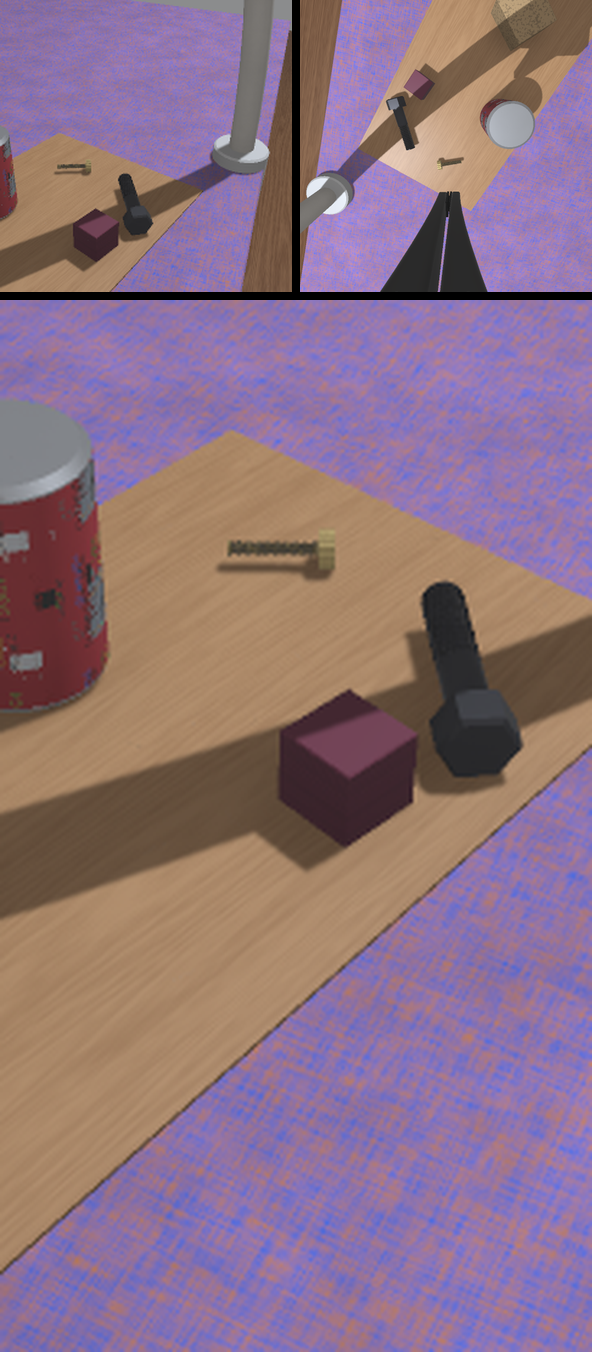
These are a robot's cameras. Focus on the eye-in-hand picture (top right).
Question: Say the move that gets the fingers lined up with the can located at (507,123). Tell me briefly.
Answer: The offset is 7.8 cm right and 3.9 cm up.

Question: Say the move that gets the fingers lined up with the box located at (521,19). Tell me briefly.
Answer: The offset is 10.1 cm right and 19.5 cm up.

Question: Say the move that gets the fingers lined up with the cube located at (419,84). Tell me briefly.
Answer: The offset is 6.6 cm left and 10.0 cm up.

Question: sideways offset the bolt located at (446,164) vs gripper
Tell me briefly.
Answer: About 2.1 cm left.

